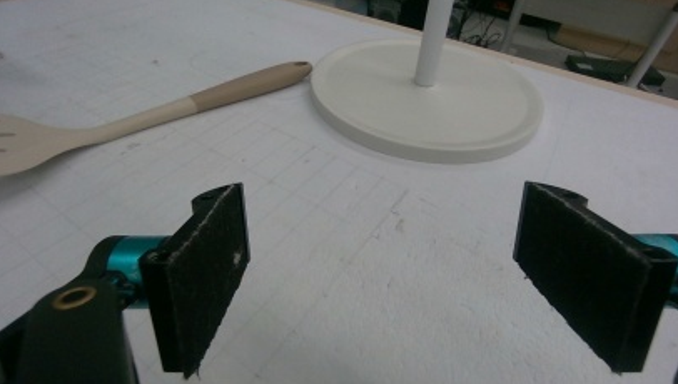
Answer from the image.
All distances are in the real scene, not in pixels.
What distance separates the point at 136,261 from the point at 528,142? Roughly is fine.
=> 29 centimetres.
What's the camera's distance to the point at 136,261? Roughly is fine.
=> 7 centimetres.
Give the depth of the point at 174,272 relative to the camera. Roughly is fine.
=> 6 centimetres.
If I drew a straight line from the point at 226,281 to the point at 211,201, how long would it be? Roughly is fine.
=> 2 centimetres.
What is the Euclidean distance between the point at 561,54 and the point at 174,272? Roughly is fine.
=> 256 centimetres.
Estimate the distance between the camera and the point at 226,281. Roughly is fine.
=> 9 centimetres.
Is the point at 561,54 at a shallower depth than the point at 146,171? (Y/N)
=> N.
